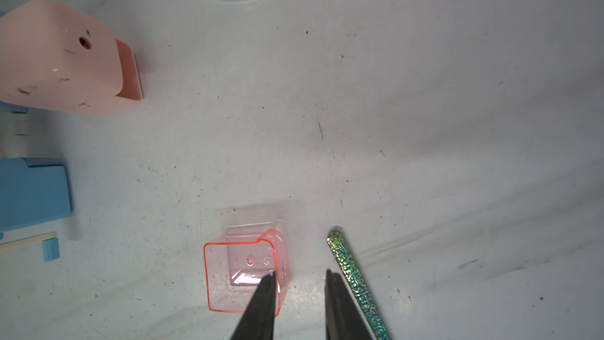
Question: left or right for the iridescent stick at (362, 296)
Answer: Right, judging by the image.

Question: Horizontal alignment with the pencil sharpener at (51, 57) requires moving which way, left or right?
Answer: Pretty sure it's left.

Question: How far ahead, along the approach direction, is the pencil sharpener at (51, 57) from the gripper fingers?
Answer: Roughly 9.6 centimetres.

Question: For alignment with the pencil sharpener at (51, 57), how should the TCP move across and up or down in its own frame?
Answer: Go 16.1 centimetres to the left and 7.2 centimetres up.

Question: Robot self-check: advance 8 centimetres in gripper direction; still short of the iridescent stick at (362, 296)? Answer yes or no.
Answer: no

